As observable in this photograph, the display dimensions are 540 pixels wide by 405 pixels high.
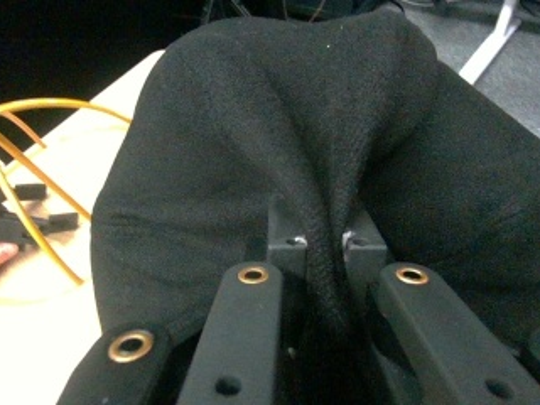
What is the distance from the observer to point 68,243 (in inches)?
19.26

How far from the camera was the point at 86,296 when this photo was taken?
1.441 ft

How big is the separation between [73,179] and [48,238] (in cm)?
11.1

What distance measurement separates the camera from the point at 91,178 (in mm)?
566

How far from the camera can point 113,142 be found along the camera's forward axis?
1.985 ft

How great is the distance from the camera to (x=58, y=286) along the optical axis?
456 millimetres

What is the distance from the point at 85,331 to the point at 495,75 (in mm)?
1530

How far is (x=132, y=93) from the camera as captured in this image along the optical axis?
65.8 cm

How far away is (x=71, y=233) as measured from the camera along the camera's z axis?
0.498 m

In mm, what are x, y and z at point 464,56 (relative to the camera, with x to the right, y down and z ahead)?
(784, -587, 1455)

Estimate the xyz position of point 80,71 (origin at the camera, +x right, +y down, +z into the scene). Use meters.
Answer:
(-0.642, -0.443, 1.241)

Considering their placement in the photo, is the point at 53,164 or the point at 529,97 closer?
the point at 53,164

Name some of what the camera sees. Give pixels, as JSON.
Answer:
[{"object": "cap", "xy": [323, 169]}]

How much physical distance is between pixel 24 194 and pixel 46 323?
18.3 centimetres

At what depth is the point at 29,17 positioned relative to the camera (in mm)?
1054

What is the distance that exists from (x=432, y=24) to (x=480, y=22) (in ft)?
0.621

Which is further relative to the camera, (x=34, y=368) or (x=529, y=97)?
(x=529, y=97)

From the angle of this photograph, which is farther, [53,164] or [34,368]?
[53,164]
